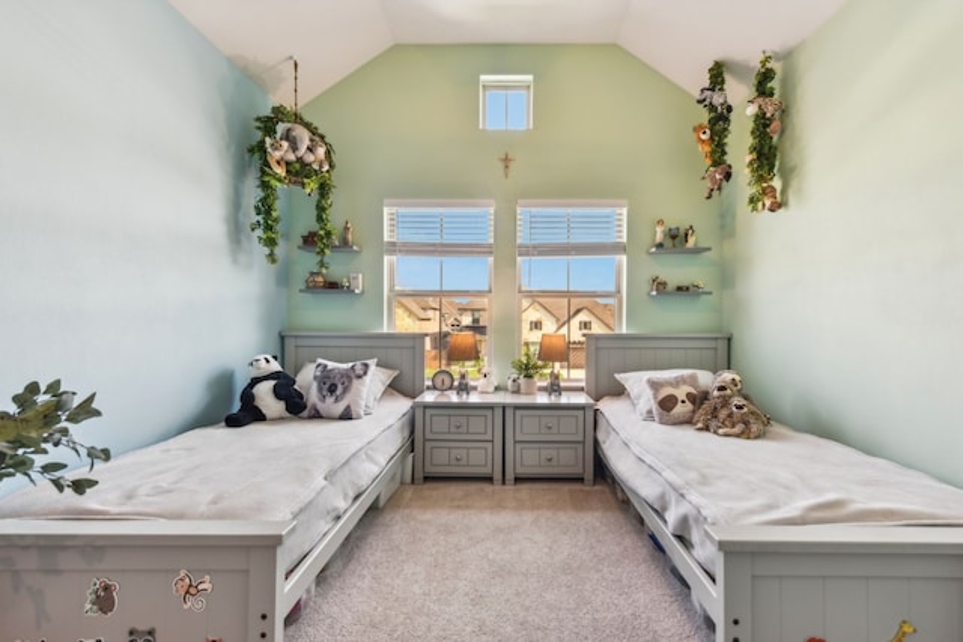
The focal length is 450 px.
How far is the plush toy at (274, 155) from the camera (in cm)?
283.2
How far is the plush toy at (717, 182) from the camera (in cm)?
310.2
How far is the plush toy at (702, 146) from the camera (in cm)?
317.2
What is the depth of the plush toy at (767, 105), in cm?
268.9
